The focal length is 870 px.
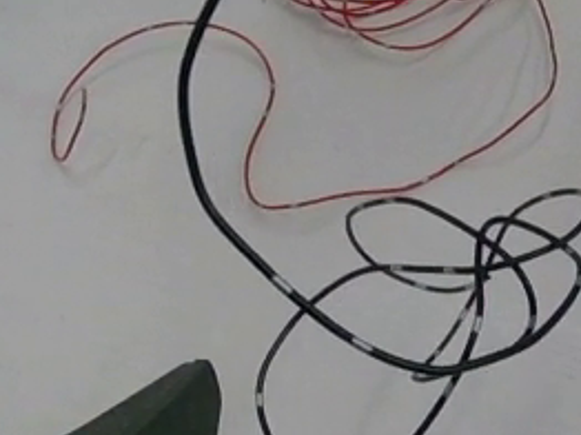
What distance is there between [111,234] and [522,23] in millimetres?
181

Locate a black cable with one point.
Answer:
(464, 271)

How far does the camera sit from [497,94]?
0.335 meters

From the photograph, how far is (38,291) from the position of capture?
1.085 feet

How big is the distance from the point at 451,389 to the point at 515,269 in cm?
4.9

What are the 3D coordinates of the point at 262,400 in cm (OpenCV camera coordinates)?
(-0.9, 6.1, 29.1)

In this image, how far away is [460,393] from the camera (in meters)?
0.278

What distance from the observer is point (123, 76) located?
375 millimetres

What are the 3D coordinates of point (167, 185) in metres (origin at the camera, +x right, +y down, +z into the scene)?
(-0.046, -0.012, 0.343)

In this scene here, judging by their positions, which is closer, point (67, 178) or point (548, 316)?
point (548, 316)

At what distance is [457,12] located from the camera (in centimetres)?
35.9

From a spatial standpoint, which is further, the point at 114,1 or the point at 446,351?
the point at 114,1

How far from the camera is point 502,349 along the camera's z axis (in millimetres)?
282

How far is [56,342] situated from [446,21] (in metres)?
0.196

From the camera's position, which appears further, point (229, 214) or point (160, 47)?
point (160, 47)

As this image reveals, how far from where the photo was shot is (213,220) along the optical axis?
330mm

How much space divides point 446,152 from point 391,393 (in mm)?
97

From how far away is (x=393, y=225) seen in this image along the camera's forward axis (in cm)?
31.4
